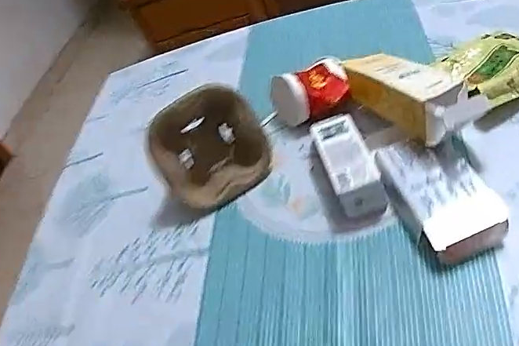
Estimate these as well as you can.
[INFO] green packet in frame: Yes
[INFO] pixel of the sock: Can't see any sock
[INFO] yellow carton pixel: (404, 92)
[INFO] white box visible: Yes
